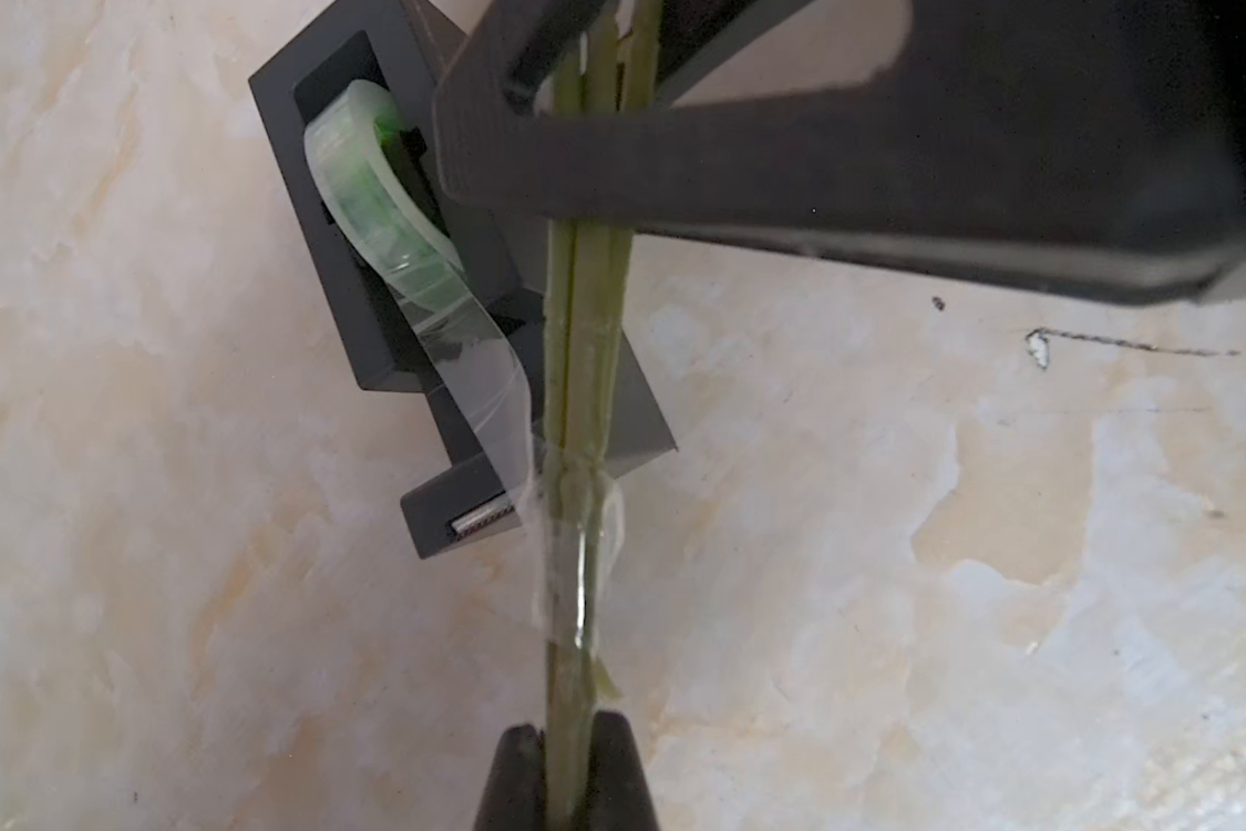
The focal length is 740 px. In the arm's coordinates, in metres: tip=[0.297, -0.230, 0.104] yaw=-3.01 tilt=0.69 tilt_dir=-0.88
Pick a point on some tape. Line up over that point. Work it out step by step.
Tape: pixel (388, 201)
Where the gripper would land: (702, 612)
Gap right in the picture ≈ -0.043 m
Gap up in the picture ≈ 0.081 m
Picture right, in the arm's axes = (cos(yaw), sin(yaw)) = (cos(-3.01), sin(-3.01)) = (-0.991, -0.131)
Picture up, in the arm's axes = (-sin(yaw), cos(yaw)) = (0.131, -0.991)
Move = gap right * picture right + gap up * picture up = -0.043 * (-0.991, -0.131) + 0.081 * (0.131, -0.991) = (0.053, -0.075) m
Target = tip + move = (0.297, -0.230) + (0.053, -0.075) = (0.350, -0.305) m
Distance to move = sqrt(0.053^2 + (-0.075)^2) = 0.092 m
Lined up to begin with (within 0.02 m)? 0.092 >= 0.02, so no
